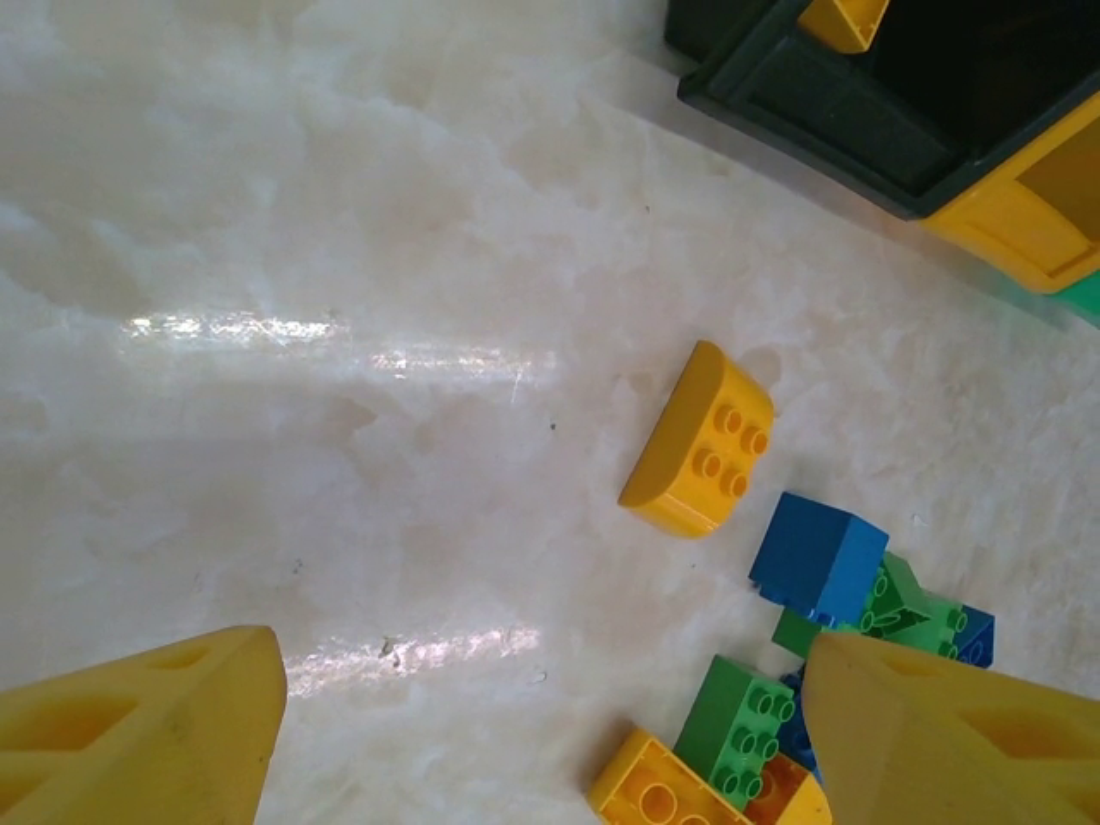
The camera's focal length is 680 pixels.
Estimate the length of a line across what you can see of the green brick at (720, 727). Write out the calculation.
Physical size: about 3.9 cm
Opposite edges: (690, 714), (776, 753)
Apparent size = sqrt((776 - 690)^2 + (753 - 714)^2) = 94 px
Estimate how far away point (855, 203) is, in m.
0.27
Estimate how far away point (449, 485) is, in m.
0.19
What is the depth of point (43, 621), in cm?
14.2
